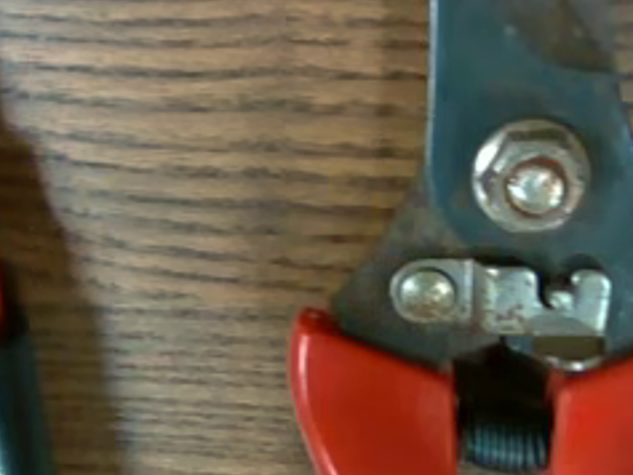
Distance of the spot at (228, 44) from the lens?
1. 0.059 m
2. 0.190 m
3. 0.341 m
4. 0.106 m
4
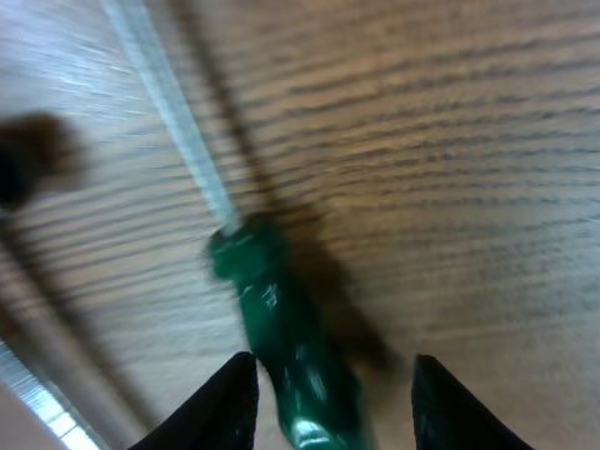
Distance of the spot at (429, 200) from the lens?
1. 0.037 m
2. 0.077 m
2
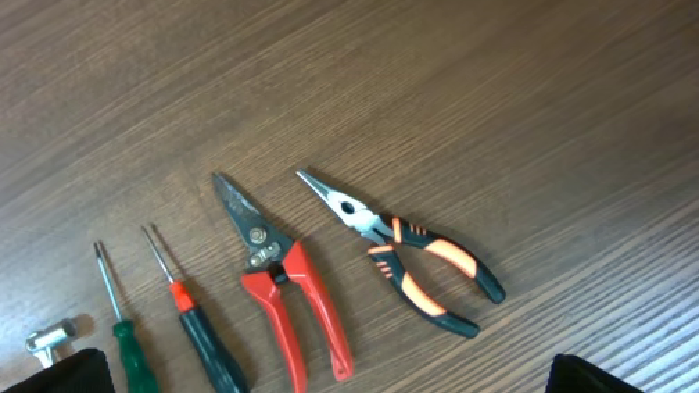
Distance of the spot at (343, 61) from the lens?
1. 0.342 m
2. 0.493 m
1
